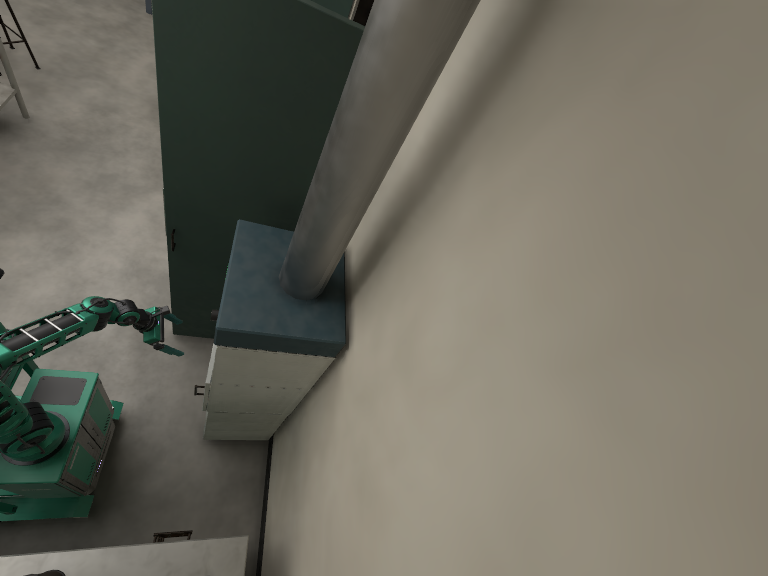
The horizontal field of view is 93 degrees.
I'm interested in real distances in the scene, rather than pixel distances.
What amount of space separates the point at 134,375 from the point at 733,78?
2.716m

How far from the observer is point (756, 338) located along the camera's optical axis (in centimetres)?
28.5

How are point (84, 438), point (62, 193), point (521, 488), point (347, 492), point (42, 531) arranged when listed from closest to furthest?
point (521, 488), point (347, 492), point (84, 438), point (42, 531), point (62, 193)

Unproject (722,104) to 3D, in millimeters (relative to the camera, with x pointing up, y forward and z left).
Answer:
(169, 333, -312)

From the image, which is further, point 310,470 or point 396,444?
point 310,470

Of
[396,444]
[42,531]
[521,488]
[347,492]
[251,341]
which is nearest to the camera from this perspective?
[521,488]

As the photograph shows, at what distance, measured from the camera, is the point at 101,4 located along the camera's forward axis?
3.896m

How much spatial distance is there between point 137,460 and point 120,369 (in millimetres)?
549

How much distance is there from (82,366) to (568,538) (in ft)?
8.581

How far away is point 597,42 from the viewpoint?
0.477 meters

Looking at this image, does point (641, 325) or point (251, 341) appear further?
point (251, 341)

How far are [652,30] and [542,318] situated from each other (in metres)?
0.352

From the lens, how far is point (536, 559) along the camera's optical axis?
1.407ft

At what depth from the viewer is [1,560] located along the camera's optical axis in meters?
1.040

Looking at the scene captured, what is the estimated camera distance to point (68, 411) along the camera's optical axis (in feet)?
4.508

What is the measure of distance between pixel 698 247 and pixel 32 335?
1.360 metres

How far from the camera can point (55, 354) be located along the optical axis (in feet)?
6.859

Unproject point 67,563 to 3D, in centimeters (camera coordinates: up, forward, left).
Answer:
(-82.9, 108.8, 95.3)

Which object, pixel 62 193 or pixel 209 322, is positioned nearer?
pixel 209 322

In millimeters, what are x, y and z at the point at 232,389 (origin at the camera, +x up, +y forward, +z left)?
(-414, 1474, 618)

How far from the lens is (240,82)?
1.106 m

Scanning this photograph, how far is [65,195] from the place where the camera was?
8.578 ft

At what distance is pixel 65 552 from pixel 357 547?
37.19 inches
